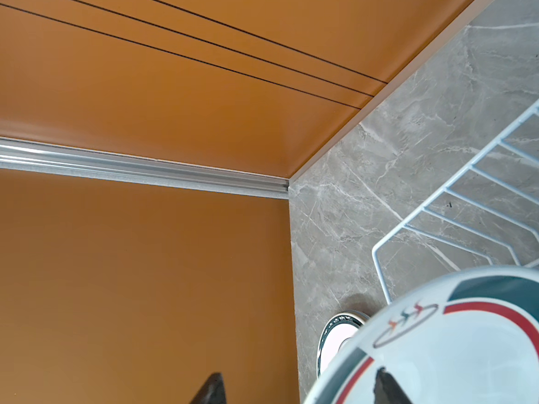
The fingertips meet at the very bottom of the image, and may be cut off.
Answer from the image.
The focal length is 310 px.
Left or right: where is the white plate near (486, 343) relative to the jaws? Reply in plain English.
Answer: Right, no doubt.
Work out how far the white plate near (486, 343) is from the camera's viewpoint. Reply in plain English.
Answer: 16.0 centimetres from the camera.
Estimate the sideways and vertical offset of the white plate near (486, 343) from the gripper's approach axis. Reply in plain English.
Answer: Go 9.8 centimetres to the right and 4.2 centimetres down.
